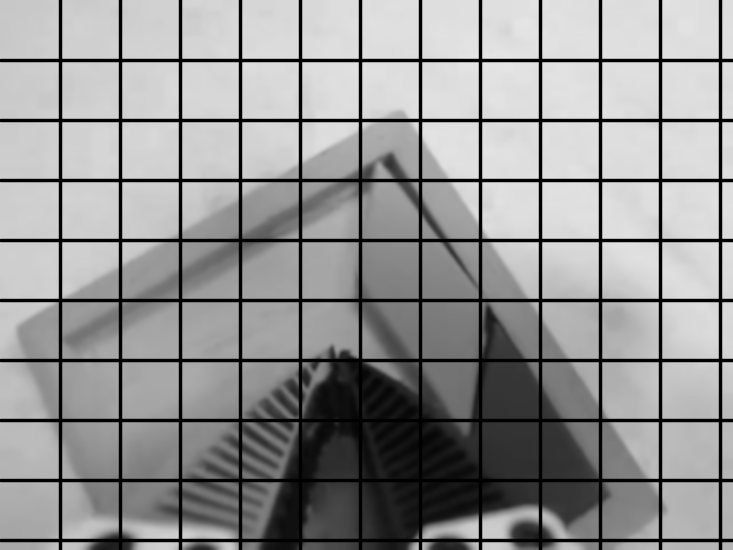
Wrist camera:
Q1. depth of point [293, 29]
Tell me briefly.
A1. Around 16.4 centimetres.

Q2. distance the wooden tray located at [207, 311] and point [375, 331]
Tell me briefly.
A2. approx 4.7 centimetres

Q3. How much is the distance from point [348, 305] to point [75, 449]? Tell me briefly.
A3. Roughly 8.1 centimetres.

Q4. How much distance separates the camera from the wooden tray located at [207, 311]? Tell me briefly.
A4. Close to 14.5 centimetres.

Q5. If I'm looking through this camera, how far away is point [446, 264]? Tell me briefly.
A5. About 13.6 centimetres from the camera.

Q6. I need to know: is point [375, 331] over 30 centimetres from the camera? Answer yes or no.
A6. no

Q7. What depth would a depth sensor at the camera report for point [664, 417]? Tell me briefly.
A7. About 13.5 centimetres from the camera.

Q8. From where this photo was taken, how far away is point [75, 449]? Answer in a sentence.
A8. It's roughly 13.7 centimetres from the lens.

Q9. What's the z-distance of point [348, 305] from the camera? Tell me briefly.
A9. 14.3 centimetres from the camera.

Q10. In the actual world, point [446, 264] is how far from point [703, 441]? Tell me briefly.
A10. ~8.0 centimetres

